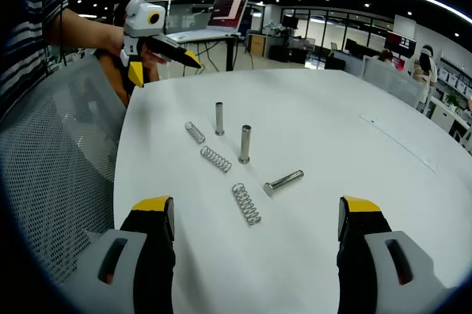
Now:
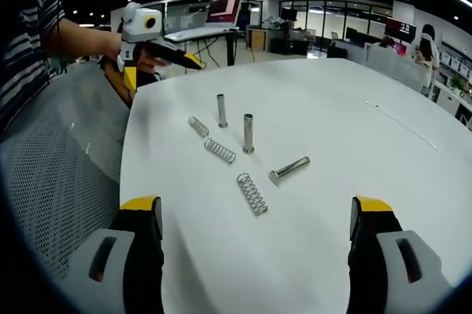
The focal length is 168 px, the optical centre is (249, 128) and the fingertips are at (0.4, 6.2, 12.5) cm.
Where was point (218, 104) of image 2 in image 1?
[217, 112]
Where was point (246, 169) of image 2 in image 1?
[241, 179]
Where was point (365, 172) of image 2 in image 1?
[356, 186]
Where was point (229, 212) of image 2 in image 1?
[223, 220]
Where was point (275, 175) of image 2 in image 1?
[270, 187]
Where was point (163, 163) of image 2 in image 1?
[159, 167]
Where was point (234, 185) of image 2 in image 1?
[228, 194]
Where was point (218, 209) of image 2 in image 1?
[213, 218]
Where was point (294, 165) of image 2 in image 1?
[288, 177]
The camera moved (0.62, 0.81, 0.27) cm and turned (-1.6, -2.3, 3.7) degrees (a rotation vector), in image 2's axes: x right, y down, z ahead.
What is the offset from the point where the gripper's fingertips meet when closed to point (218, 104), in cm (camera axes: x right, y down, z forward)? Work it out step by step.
Match in image 1: (217, 112)
Lens distortion: small
Corrected for the turn = (217, 112) rotated by (1.6, 2.3, -3.7) degrees = (223, 109)
Parallax in x = 223 - 218 = 5 px, too small to triangulate
Depth ≈ 26.6 cm
Right of the camera = (x - centre x) * depth / focal length = (218 - 249) * 26.6 / 168 = -4.9 cm
Down from the camera = (y - centre y) * depth / focal length = (104 - 128) * 26.6 / 168 = -3.8 cm
From the fingertips = (right, down, depth) - fingertips = (-4.9, -3.8, 26.6) - (0.4, 6.2, 12.5) = (-5.3, -10.0, 14.1) cm
Is that point where the fingertips would close? no
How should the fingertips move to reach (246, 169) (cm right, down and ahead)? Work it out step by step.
Match in image 1: (241, 179)
Lens distortion: small
Corrected for the turn = (241, 179) rotated by (1.6, 2.3, -3.7) degrees = (251, 174)
Parallax in x = 251 - 246 = 5 px, too small to triangulate
Depth ≈ 21.1 cm
Right of the camera ≈ -0.4 cm
Down from the camera ≈ 5.3 cm
From the fingertips = (right, down, depth) - fingertips = (-0.4, 5.3, 21.1) - (0.4, 6.2, 12.5) = (-0.8, -0.9, 8.6) cm
Is that point where the fingertips would close? no
